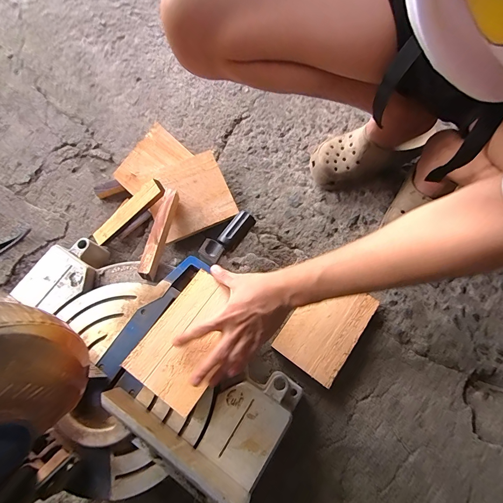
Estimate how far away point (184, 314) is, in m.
0.430
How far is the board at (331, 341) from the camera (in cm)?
53.6
